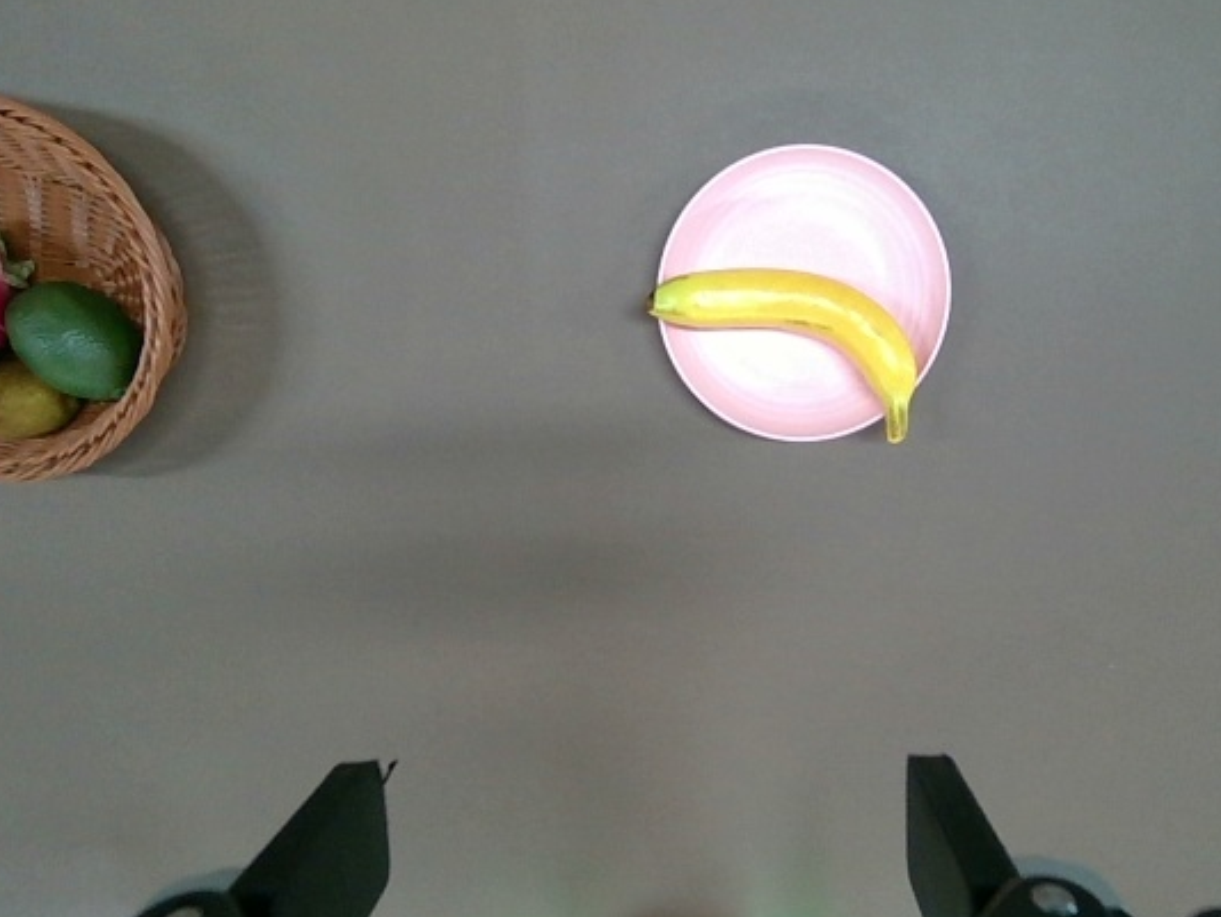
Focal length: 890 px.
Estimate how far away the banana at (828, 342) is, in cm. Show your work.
Actual size ≈ 16.2 cm
Opposite edges: (698, 272), (913, 387)
Size in the image = sqrt((913 - 698)^2 + (387 - 272)^2) = 244 px
Depth = focal length * actual size / size in the image = 890 * 16.2 / 244 = 59.1 cm
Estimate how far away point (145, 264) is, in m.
0.551
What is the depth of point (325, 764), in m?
0.690
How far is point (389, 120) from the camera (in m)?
0.600
